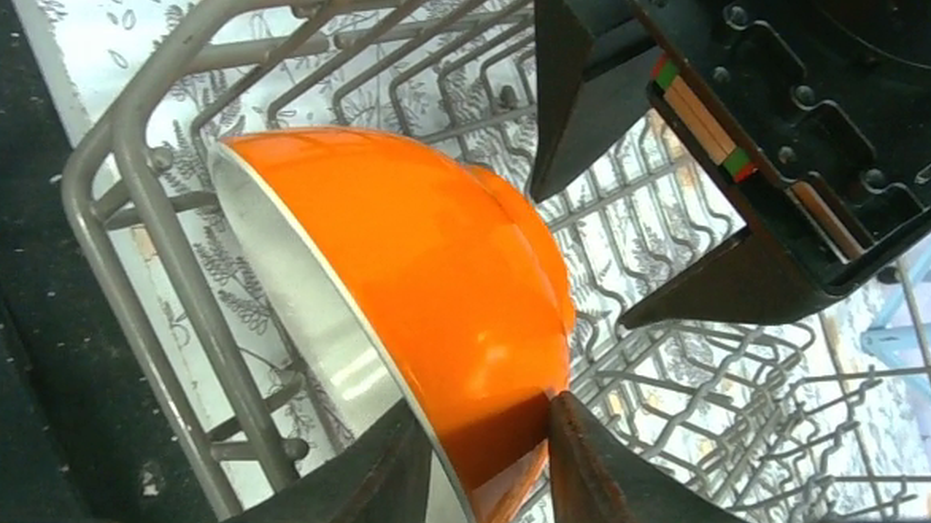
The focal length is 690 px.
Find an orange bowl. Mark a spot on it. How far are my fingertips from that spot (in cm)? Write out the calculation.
Where the fingertips would meet: pixel (487, 407), depth ≈ 14.9 cm
Orange bowl: pixel (397, 247), depth ≈ 12.7 cm
Ahead = object depth − fingertip depth = 12.7 − 14.9 = -2.2 cm
Right of the fingertips ≈ -1.6 cm
Down from the fingertips ≈ -3.2 cm
Straight-line distance = √(ahead² + right² + down²) = √((-2.2)² + (-1.6)² + (-3.2)²) = 4.2 cm
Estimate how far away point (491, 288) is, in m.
0.136
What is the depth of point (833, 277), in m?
0.141
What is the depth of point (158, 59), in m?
0.126
